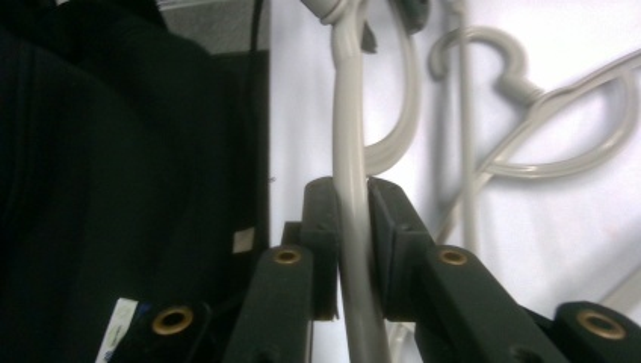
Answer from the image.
deeper of point (613,217) and point (204,130)	point (204,130)
viewer distance to point (479,232)	192 mm
estimated 3D distance, point (479,232) to point (277,176)	130 mm
point (227,229) depth estimate	263 mm
